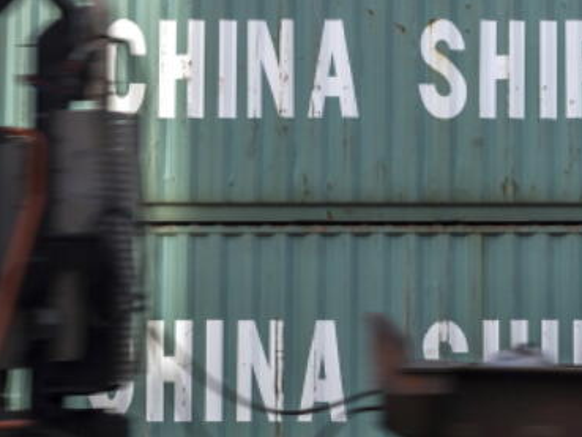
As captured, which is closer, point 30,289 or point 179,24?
point 30,289

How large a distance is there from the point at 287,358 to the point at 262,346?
0.23 meters

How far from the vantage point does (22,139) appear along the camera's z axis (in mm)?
6261

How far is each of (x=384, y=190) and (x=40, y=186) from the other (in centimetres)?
777

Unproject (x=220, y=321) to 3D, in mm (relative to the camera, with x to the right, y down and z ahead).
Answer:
(-567, 831, 13684)

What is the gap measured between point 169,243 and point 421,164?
85.7 inches

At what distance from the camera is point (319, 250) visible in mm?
13596

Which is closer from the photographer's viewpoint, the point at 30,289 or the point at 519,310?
the point at 30,289

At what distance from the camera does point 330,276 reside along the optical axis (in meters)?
13.5

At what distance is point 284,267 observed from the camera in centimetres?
1362

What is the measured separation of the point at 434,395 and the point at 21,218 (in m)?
1.64

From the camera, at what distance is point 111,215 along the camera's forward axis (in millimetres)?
6601

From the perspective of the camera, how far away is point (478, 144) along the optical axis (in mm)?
13773

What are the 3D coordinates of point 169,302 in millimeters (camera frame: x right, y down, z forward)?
(-976, 676, 13741)

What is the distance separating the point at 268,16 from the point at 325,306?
253cm

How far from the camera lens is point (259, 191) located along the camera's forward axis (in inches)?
545

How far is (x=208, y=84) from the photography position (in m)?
14.0

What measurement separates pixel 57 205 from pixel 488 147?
7831mm

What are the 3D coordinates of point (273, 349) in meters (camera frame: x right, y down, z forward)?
(-0.13, 1.06, 13.62)

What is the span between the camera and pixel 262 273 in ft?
44.7
